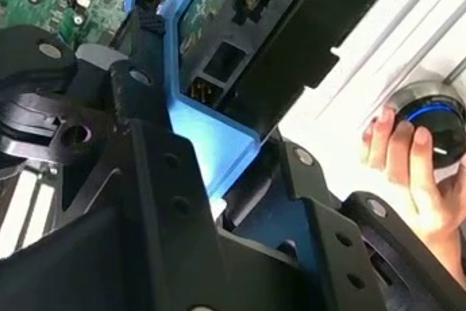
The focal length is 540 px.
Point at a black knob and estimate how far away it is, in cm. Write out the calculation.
Pixel: (430, 104)
Edge pixels: (407, 86), (465, 152)
Size in pixels = √((465 - 407)² + (152 - 86)²) = 88 px
Physical size ≈ 7.2 cm
Distance = focal length × physical size / size in pixels = 540 × 7.2 / 88 = 44.2 cm
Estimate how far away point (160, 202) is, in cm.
7.9
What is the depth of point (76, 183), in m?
0.11
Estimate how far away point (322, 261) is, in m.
0.09
